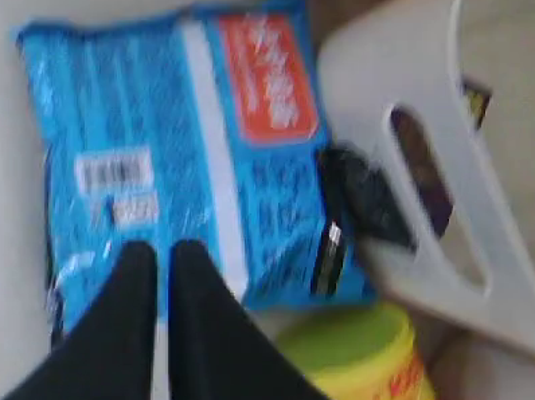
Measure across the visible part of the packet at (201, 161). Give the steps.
Actual span ≈ 12.5 cm
Endpoints: (46, 181), (325, 146)
Apparent span = √((325 - 46)² + (181 - 146)²) = 281 px
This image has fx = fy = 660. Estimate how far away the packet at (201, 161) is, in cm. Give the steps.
Distance = focal length · actual span / apparent span = 660 · 12.5 / 281 = 29.4 cm
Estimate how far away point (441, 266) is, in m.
0.27
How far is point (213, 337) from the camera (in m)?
0.08
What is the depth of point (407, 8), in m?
0.25
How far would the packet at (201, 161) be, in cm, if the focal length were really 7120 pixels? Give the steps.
Distance = focal length · actual span / apparent span = 7120 · 12.5 / 281 = 316.7 cm
